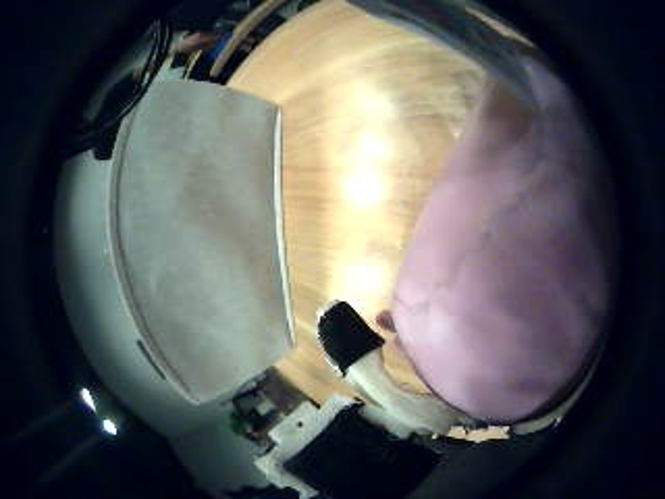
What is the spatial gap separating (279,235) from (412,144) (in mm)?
142

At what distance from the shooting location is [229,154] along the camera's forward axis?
10.7 centimetres

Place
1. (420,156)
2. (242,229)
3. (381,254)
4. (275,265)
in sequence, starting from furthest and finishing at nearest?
1. (275,265)
2. (242,229)
3. (381,254)
4. (420,156)

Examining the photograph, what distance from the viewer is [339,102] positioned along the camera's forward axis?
0.095 meters

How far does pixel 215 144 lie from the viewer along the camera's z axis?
0.310ft

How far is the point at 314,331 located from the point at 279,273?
0.258ft

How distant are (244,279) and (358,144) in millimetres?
147

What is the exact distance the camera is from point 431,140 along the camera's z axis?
0.068 metres

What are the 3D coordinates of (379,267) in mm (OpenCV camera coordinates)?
(33, 15, 105)

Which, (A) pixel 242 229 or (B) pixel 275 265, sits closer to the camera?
(A) pixel 242 229

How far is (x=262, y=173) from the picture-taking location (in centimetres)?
13.6

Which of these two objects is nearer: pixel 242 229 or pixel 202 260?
pixel 202 260

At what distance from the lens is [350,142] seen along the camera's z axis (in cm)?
9.9

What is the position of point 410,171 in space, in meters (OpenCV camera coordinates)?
(0.046, -0.043, 0.080)

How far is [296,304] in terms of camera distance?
17.9 centimetres

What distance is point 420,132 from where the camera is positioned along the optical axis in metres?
0.070

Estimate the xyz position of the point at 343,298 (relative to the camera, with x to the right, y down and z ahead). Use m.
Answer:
(0.011, 0.045, 0.130)

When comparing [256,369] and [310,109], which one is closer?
[310,109]

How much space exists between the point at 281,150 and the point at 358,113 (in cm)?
9.0

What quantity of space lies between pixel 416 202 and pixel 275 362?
0.768 feet

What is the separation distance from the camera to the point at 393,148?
82mm

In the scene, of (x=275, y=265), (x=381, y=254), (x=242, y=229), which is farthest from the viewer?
(x=275, y=265)
